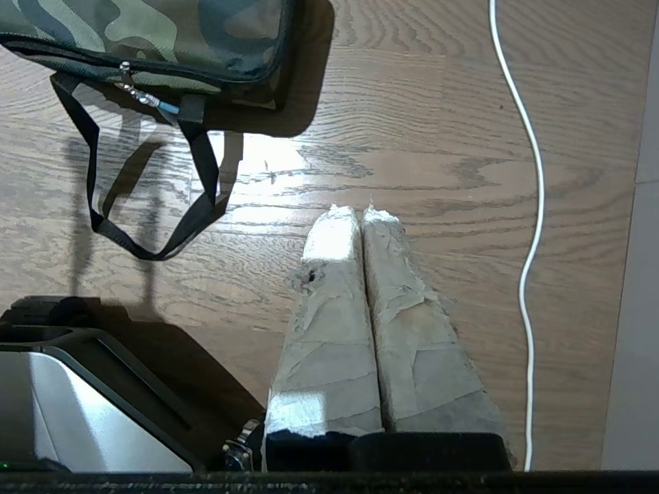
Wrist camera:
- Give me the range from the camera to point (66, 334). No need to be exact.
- 391mm
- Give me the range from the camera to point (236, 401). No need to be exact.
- 612mm
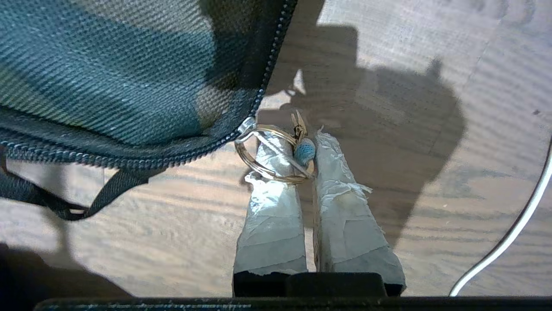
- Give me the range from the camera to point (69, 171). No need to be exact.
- 290mm
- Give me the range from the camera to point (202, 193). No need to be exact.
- 308mm
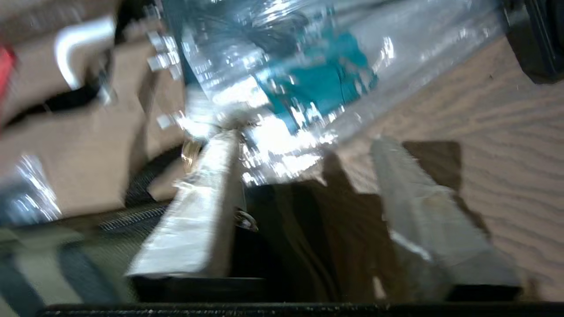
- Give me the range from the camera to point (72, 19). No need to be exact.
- 341mm
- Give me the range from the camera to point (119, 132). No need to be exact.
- 336mm
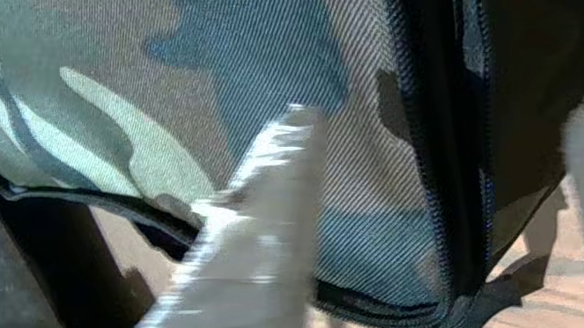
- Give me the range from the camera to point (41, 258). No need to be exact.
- 846mm
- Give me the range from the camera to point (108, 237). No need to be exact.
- 853mm
